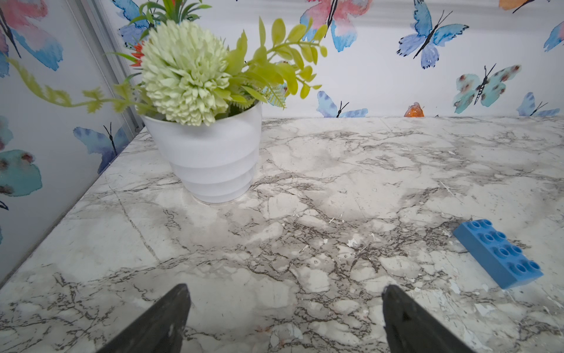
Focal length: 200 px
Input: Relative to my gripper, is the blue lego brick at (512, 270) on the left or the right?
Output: right
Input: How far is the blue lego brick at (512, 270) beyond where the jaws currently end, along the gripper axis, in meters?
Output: roughly 0.069 meters
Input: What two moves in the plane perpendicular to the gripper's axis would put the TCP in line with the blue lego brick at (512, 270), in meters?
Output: right 0.218 meters / down 0.069 meters
